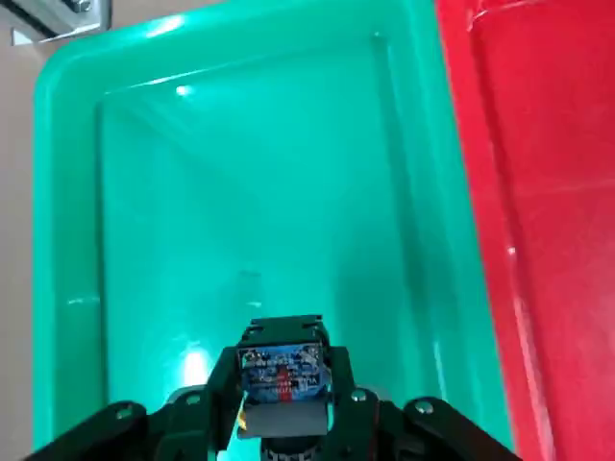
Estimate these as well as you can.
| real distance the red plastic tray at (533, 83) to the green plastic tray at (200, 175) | 22 cm |
